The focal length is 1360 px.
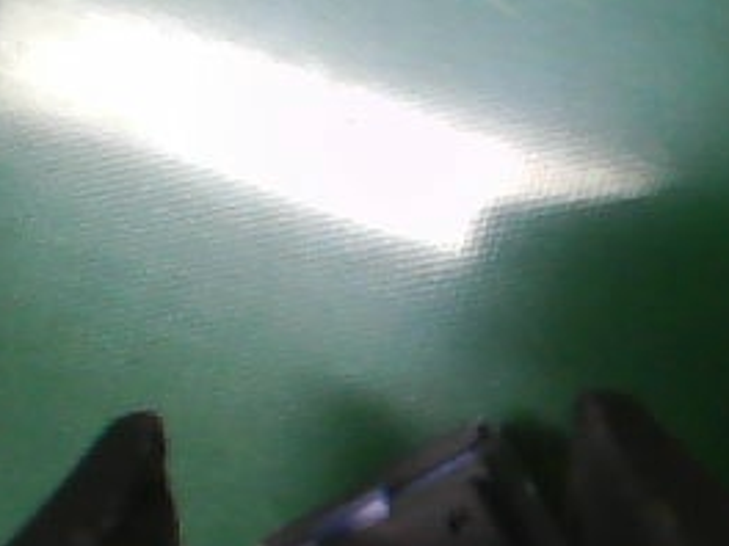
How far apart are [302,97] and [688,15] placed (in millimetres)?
47

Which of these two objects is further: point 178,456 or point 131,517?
point 178,456

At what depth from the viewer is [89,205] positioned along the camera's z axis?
0.171 m

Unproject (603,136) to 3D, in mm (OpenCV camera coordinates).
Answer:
(28, -16, 159)

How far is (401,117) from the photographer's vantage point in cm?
16.4

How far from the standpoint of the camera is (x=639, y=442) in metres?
0.104

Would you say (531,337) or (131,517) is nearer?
(131,517)

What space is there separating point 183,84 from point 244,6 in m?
0.012

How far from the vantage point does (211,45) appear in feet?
0.551

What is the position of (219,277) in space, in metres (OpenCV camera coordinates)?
(-0.018, 0.000, 0.168)

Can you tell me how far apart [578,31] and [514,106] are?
1.2 cm

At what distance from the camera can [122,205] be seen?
0.171 m

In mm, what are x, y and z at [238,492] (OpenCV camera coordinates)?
(-15, 26, 168)

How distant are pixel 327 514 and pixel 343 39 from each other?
0.207 feet

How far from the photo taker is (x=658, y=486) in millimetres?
97

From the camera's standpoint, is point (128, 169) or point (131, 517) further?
point (128, 169)

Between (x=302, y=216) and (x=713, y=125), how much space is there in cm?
5.0

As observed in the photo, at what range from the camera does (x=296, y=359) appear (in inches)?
6.56

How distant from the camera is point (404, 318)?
164mm

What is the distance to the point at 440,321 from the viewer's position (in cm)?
16.3

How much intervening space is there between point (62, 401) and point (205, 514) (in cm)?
2.3
